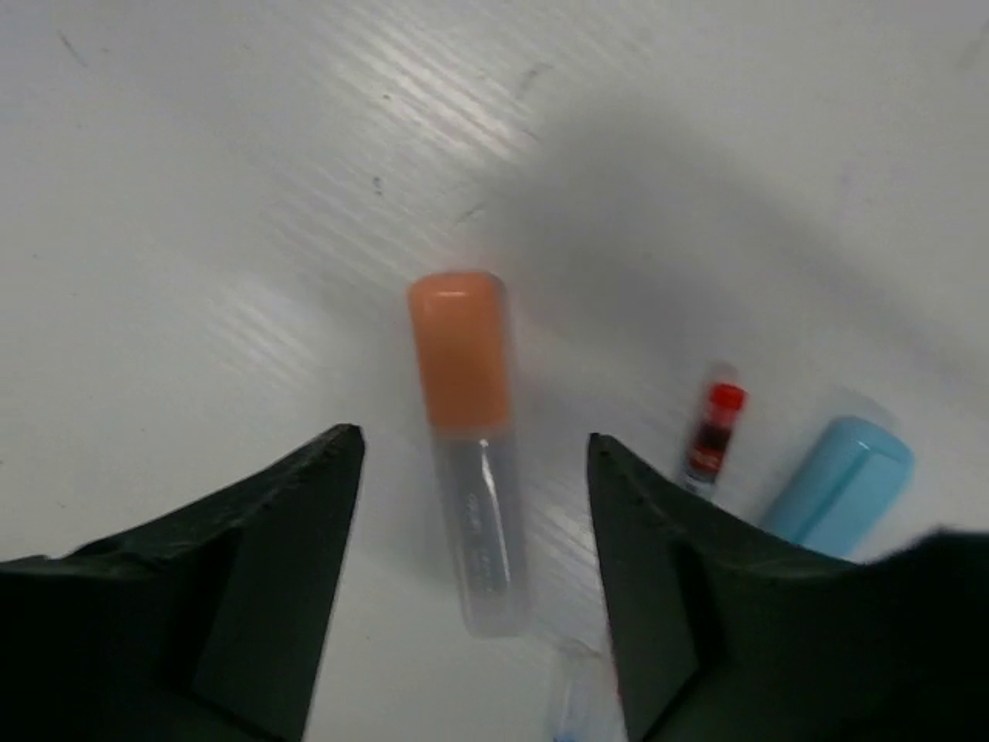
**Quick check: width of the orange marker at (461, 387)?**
about 2.4 cm

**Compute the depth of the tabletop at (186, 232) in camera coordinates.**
about 17.4 cm

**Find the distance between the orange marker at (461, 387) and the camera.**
about 16.6 cm

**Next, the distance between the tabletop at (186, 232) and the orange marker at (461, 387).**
about 9.2 cm

